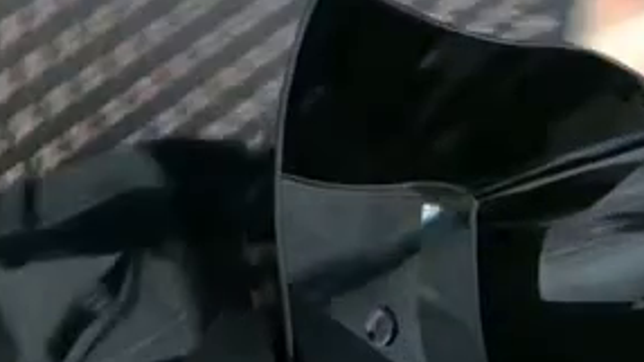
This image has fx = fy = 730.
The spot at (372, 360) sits 8 cm from the camera.
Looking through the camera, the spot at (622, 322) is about 15 cm away.
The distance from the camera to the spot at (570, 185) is 16 cm.
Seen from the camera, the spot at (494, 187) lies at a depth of 16 cm.
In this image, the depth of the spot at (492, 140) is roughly 16 cm.
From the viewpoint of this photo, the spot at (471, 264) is 16 cm away.
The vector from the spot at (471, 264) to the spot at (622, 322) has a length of 3 cm.
